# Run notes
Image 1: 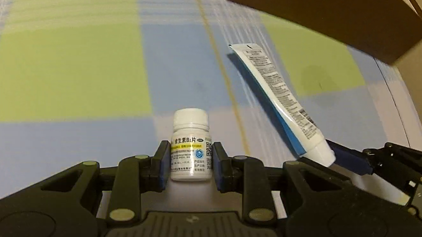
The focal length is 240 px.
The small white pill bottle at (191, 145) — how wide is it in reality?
2.5 cm
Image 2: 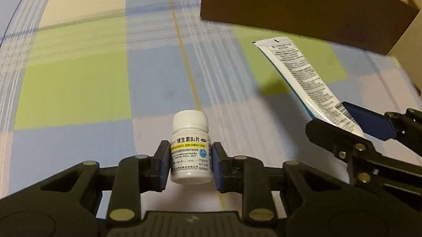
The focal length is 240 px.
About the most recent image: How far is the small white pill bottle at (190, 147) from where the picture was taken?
14.2 cm
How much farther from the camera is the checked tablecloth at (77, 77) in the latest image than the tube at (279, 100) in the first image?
6.5 cm
